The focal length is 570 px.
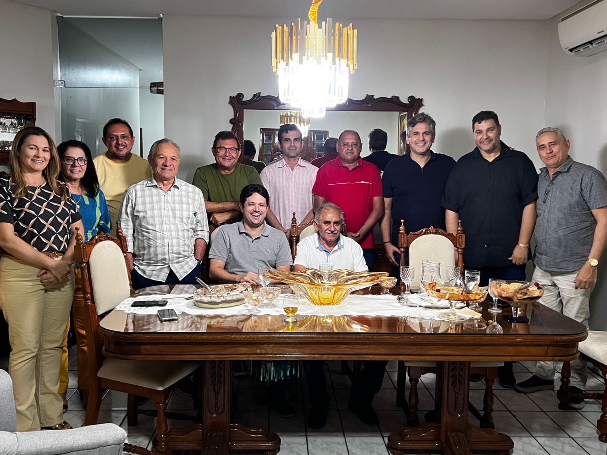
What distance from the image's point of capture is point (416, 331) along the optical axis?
2201mm

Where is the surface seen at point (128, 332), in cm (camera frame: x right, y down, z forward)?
(-65, 39, 211)

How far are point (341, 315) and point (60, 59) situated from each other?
12.6 ft

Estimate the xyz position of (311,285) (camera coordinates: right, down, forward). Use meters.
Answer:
(0.03, 0.26, 2.51)

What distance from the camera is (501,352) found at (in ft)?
7.22

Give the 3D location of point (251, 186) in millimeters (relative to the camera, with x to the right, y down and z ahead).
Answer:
(-301, -236, 3234)

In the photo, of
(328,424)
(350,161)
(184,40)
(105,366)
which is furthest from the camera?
(184,40)

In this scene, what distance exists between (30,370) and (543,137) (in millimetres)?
3130

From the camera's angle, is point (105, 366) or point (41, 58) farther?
point (41, 58)

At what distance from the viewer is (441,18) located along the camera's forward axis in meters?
4.84

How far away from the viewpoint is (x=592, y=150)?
423 centimetres

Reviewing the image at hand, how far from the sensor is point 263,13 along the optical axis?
4.70 m

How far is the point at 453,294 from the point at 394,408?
1078 mm

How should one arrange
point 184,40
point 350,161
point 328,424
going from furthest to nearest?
point 184,40 → point 350,161 → point 328,424

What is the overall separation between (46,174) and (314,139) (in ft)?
8.24

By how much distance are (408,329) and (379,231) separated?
2653mm

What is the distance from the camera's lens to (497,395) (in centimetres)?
346

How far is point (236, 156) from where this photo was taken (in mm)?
3932

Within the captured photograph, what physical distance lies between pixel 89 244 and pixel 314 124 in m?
2.64

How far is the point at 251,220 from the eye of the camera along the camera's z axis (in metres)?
3.18

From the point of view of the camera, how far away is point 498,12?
4.63 m

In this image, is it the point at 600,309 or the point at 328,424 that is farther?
the point at 600,309

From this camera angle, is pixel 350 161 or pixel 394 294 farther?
pixel 350 161
